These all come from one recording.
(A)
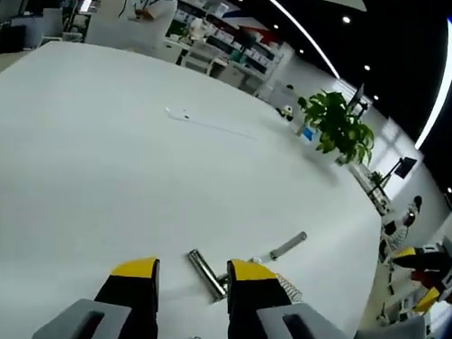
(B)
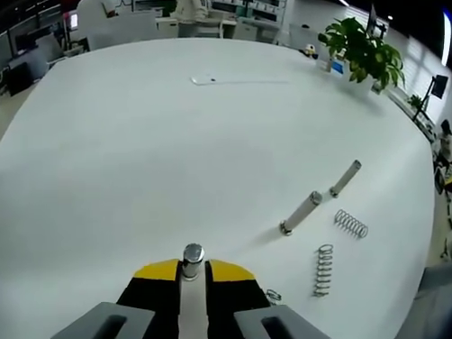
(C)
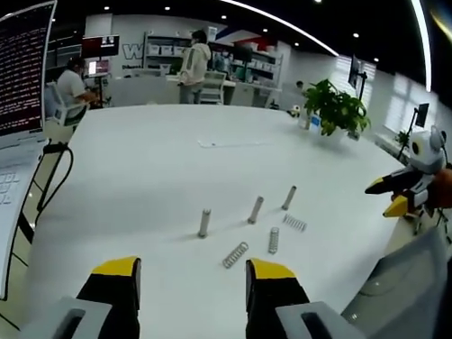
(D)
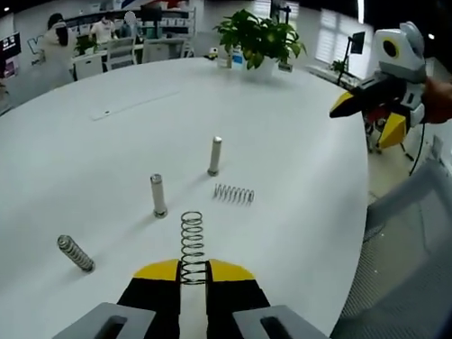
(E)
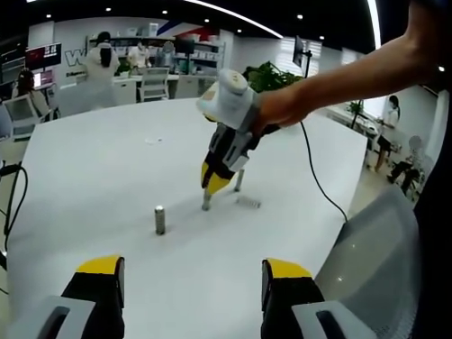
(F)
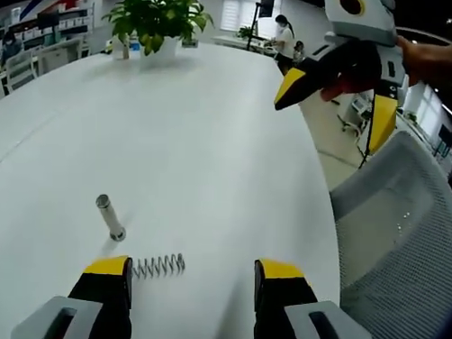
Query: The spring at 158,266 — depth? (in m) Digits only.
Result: 0.147
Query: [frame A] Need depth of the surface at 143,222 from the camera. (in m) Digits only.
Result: 0.177
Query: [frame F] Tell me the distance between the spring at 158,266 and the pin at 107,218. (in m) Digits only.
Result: 0.063
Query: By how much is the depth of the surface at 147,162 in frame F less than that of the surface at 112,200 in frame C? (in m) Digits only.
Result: 0.087
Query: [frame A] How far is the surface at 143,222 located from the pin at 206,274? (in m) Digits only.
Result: 0.084
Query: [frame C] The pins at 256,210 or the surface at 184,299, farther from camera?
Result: pins at 256,210
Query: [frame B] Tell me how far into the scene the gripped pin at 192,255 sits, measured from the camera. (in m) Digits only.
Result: 0.095
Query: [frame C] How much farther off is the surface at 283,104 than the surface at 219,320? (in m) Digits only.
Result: 1.639
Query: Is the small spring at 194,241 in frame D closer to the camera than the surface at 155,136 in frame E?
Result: yep
